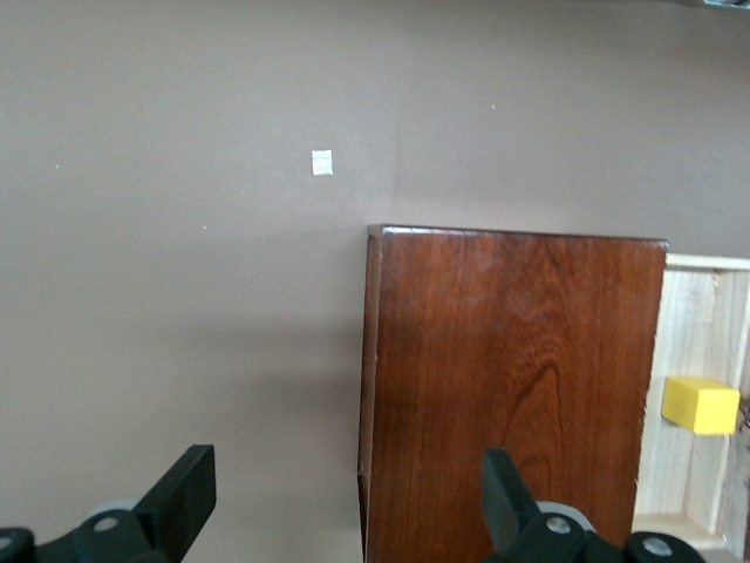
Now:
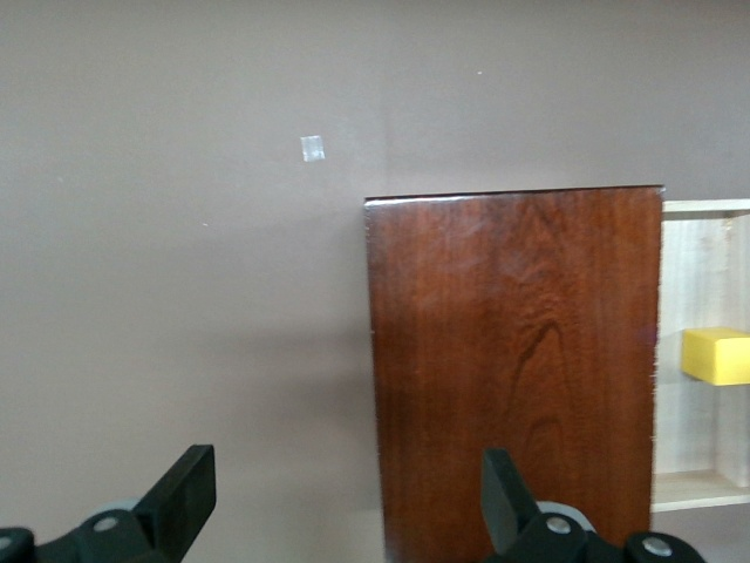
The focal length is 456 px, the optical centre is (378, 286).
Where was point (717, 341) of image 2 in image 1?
[700, 391]
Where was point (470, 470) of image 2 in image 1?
[458, 502]
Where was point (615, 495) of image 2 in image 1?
hidden
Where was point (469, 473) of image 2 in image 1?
[457, 504]
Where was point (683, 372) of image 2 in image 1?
[663, 417]
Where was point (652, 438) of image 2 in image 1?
[636, 480]
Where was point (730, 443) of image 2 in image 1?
[701, 489]
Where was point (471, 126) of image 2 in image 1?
[481, 157]
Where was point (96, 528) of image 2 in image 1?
on the gripper
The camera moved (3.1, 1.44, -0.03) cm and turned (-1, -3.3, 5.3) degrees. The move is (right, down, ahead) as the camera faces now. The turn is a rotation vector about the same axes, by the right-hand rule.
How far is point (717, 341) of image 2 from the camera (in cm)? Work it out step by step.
Match in image 1: (700, 391)
Lens distortion: small
With the camera's turn undone = (700, 391) rotated by (1, 3.3, -5.3) degrees = (748, 355)
Shift in x = 748 − 717 = 31 px
Pixels from centre = 748 − 378 = 370 px
Depth = (focal length × move right − pixels from centre × move ahead) ÷ shift = (456 × 3.1 − 370 × (-0.03)) ÷ 31 = (1413.6 − (-11.1)) ÷ 31 = 1424.7 ÷ 31 = 46.0 cm
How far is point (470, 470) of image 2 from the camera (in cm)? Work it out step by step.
Match in image 1: (458, 502)
Lens distortion: small
With the camera's turn undone = (458, 502) rotated by (1, 3.3, -5.3) degrees = (504, 486)
Shift in x = 504 − 470 = 34 px
Pixels from centre = 504 − 378 = 126 px
Depth = (focal length × move right − pixels from centre × move ahead) ÷ shift = (456 × 3.1 − 126 × (-0.03)) ÷ 34 = (1413.6 − (-3.78)) ÷ 34 = 1417.38 ÷ 34 = 41.7 cm
